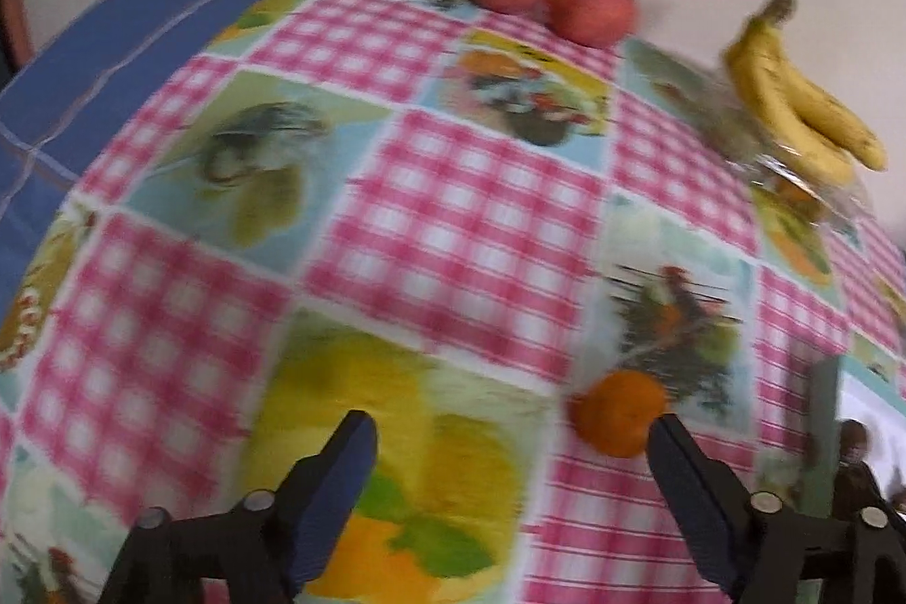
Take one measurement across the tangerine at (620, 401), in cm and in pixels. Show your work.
Physical size ≈ 3.6 cm
Opposite edges: (594, 450), (637, 371)
Size in the image = √((637 − 594)² + (450 − 371)²) = 90 px
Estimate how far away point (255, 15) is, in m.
0.213
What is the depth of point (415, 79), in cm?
22.3
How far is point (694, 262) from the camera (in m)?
0.230
